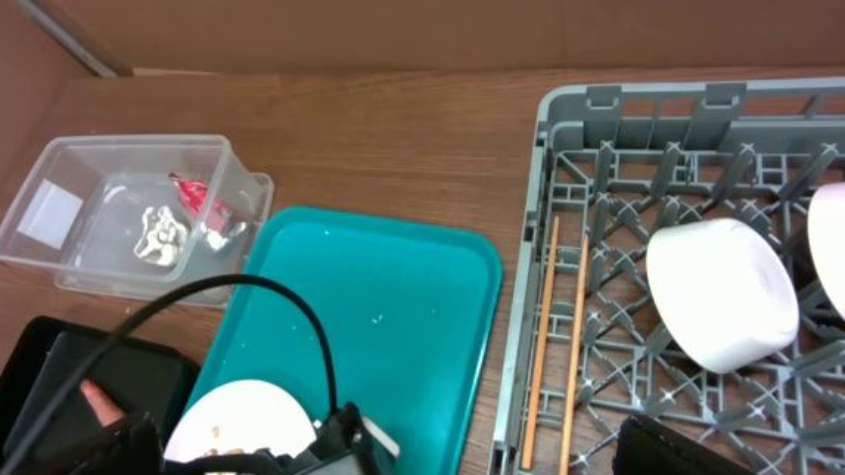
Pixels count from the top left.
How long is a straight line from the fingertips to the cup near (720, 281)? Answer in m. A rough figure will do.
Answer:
0.33 m
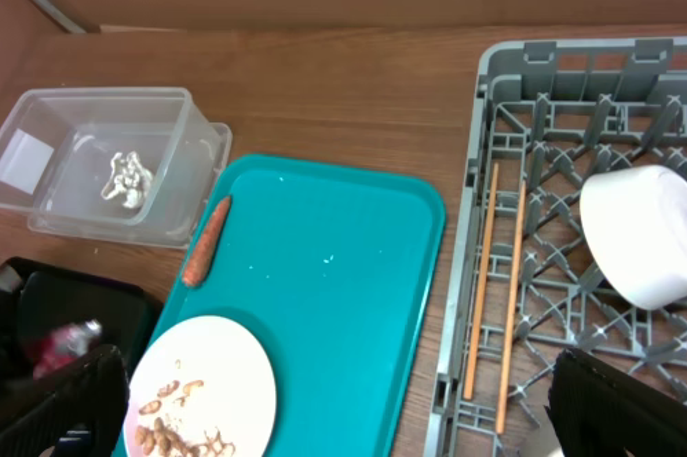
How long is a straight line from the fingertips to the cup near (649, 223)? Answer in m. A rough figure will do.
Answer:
0.33 m
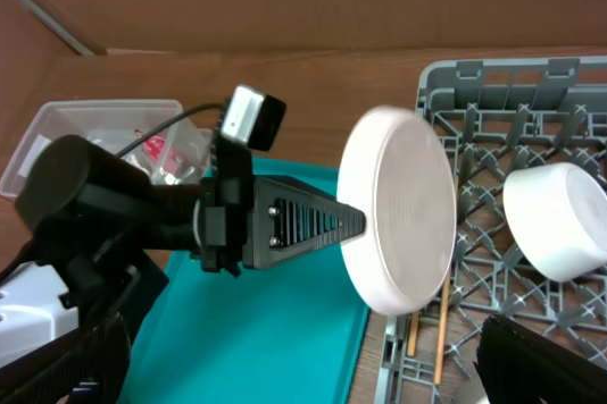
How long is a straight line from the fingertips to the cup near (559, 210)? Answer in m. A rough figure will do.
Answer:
0.33 m
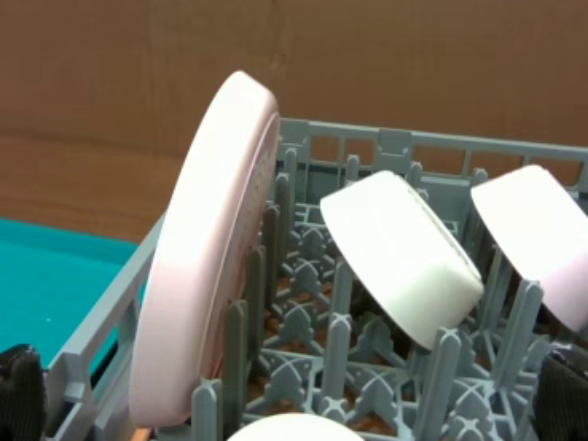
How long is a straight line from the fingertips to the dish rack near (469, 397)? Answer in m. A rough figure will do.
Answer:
0.23 m
